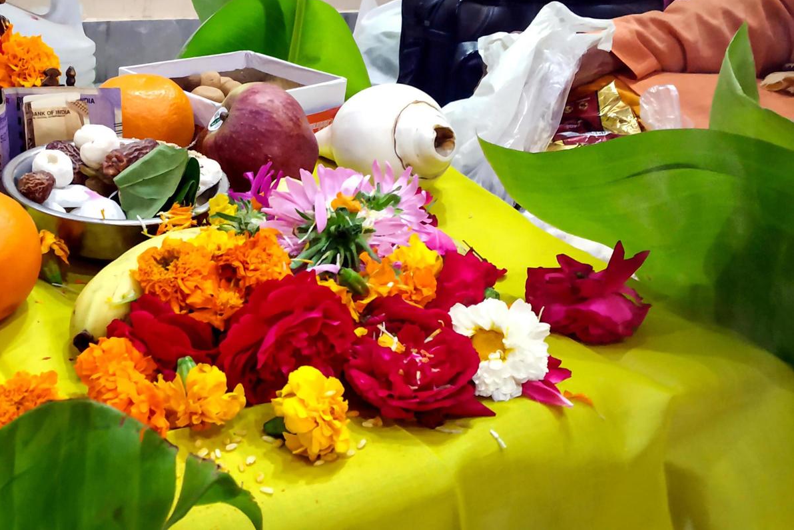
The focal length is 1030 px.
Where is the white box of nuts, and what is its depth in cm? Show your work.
Location: (249, 71)
Edge pixels: (119, 69), (345, 92)
Span in the image = √((345 − 119)² + (92 − 69)²) = 227 px
Physical span ≈ 17.5 cm
Distance = focal length × physical span / span in the image = 1030 × 17.5 / 227 = 79.4 cm
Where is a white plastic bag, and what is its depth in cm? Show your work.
Location: (522, 89)
Edge pixels: (460, 169), (577, 16)
Span in the image = √((577 − 460)² + (169 − 16)²) = 193 px
Physical span ≈ 15.2 cm
Distance = focal length × physical span / span in the image = 1030 × 15.2 / 193 = 81.1 cm
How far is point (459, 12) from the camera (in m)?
0.988
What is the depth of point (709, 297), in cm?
58.0
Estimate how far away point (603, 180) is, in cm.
57.0
